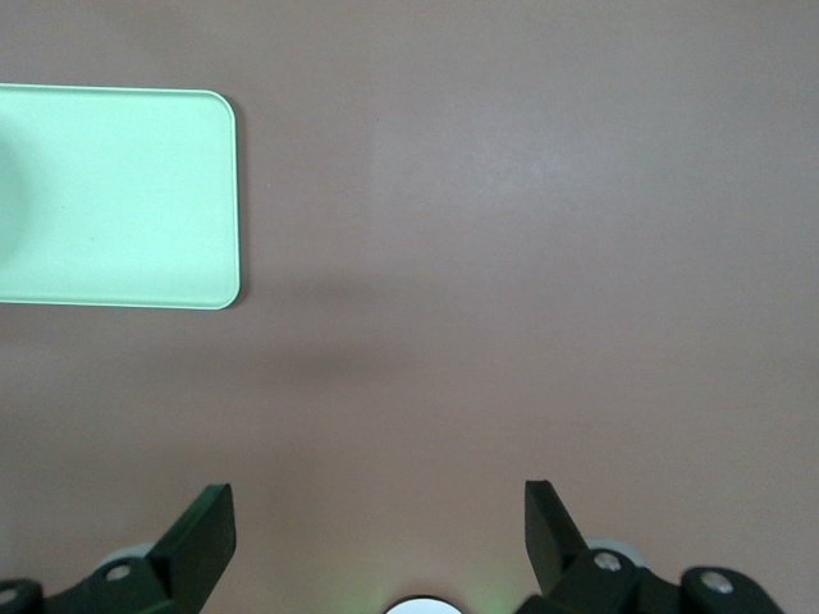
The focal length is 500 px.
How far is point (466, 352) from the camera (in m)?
0.65
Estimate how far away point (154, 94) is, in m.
0.59
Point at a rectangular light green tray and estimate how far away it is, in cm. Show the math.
Position in the image: (120, 216)
Edges: (120, 88), (120, 305)
Size in the image = 305 - 88 = 217 px
Real size ≈ 26.6 cm
Depth = focal length * real size / size in the image = 500 * 26.6 / 217 = 61.3 cm
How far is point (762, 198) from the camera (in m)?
0.60
